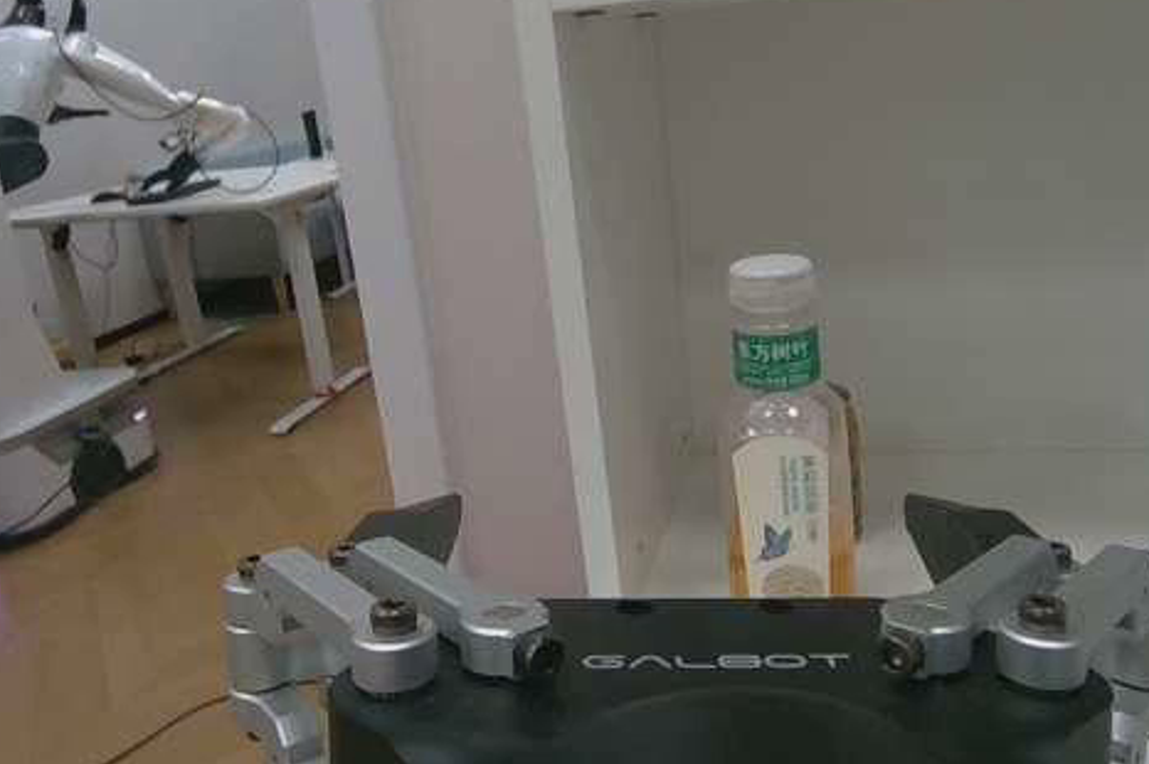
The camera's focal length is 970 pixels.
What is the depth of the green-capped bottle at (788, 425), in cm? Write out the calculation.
Actual size ≈ 5.9 cm
Edge pixels: (722, 432), (844, 421)
Apparent size = √((844 - 722)² + (432 - 421)²) = 122 px
Depth = focal length · actual size / apparent size = 970 · 5.9 / 122 = 46.9 cm
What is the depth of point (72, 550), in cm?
233.3
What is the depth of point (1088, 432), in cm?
67.6
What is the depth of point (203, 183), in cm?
316.9
